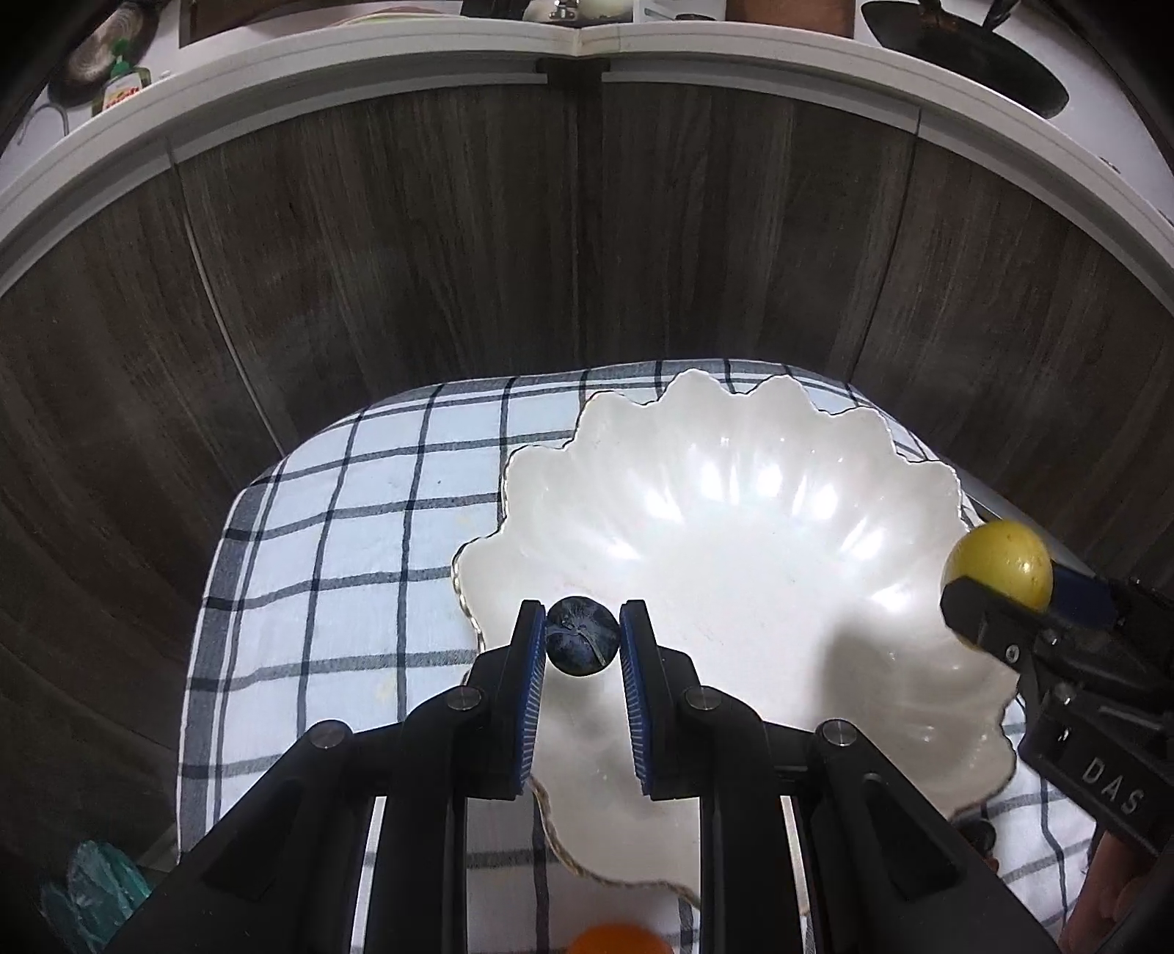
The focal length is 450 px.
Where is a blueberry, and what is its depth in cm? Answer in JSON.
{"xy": [580, 627], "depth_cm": 11.8}
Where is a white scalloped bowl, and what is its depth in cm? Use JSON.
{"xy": [780, 544], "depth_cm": 25.1}
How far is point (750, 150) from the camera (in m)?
0.320
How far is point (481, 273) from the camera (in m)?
0.452
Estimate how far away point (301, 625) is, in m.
0.219
